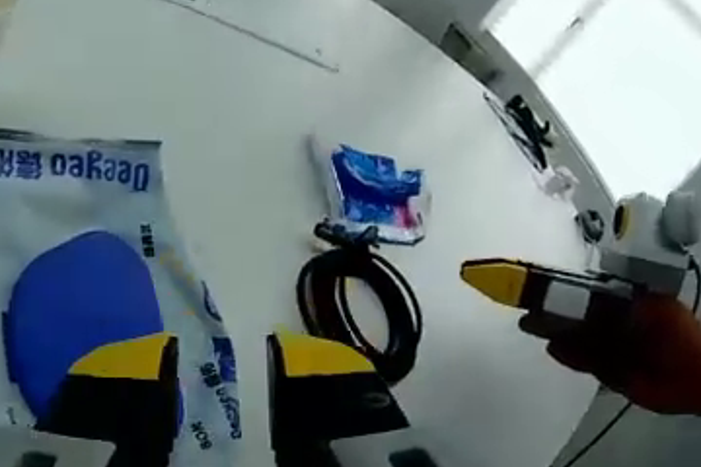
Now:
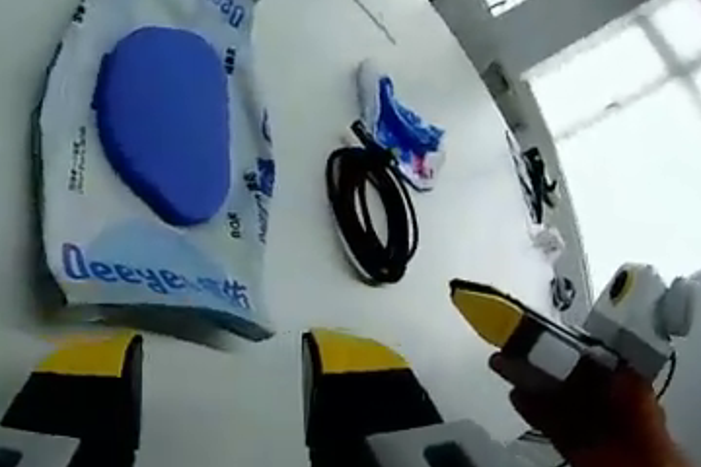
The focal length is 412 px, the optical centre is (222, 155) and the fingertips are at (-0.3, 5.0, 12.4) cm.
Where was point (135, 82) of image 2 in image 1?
[43, 337]
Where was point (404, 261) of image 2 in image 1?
[412, 347]
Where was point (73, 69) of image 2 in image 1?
out of view
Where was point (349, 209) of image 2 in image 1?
[335, 326]
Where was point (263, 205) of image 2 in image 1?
[229, 395]
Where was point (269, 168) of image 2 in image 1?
[226, 347]
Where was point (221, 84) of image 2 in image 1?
[143, 278]
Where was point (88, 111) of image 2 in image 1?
[9, 388]
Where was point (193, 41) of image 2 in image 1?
[97, 242]
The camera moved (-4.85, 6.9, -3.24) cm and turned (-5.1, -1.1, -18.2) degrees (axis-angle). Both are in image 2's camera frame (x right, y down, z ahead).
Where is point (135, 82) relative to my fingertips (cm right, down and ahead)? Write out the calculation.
In image 1: (43, 337)
Lens distortion: too large to triangulate
Depth: about 18.6 cm
Right of the camera = (x - centre x) * depth / focal length = (135 - 222) * 18.6 / 412 = -3.9 cm
Down from the camera = (y - centre y) * depth / focal length = (82 - 155) * 18.6 / 412 = -3.3 cm
From the fingertips = (right, down, depth) - fingertips = (-3.9, -3.3, 18.6) - (-0.3, 5.0, 12.4) = (-3.6, -8.3, 6.2) cm
Is that point where the fingertips would close? no
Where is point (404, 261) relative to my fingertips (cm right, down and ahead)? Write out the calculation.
In image 1: (412, 347)
Lens distortion: too large to triangulate
Depth: about 29.4 cm
Right of the camera: about 14.3 cm
Down from the camera: about 8.4 cm
From the fingertips = (right, down, depth) - fingertips = (14.3, 8.4, 29.4) - (-0.3, 5.0, 12.4) = (14.6, 3.4, 17.0) cm
Is that point where the fingertips would close? no
